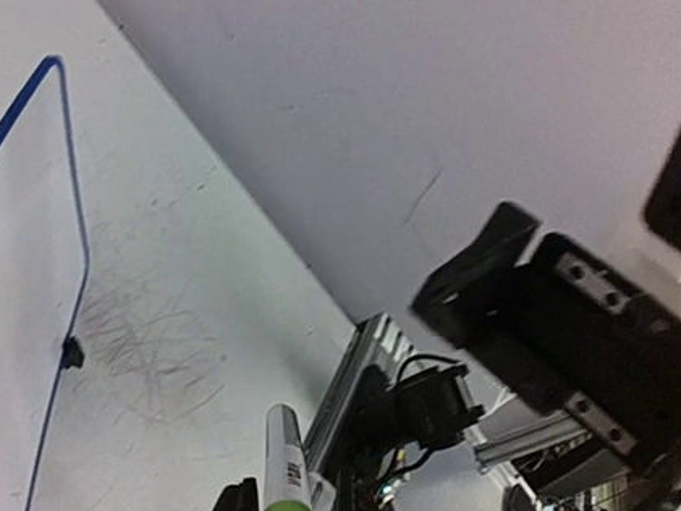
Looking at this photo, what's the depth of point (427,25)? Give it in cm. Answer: 59.0 centimeters.
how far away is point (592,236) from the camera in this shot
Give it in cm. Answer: 64.4 centimeters.
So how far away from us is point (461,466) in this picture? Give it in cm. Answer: 79.5 centimeters.
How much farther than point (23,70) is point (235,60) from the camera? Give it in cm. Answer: 17.5 centimeters.
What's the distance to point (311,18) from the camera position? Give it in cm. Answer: 61.9 centimeters.
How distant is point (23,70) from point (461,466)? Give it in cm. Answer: 79.5 centimeters.
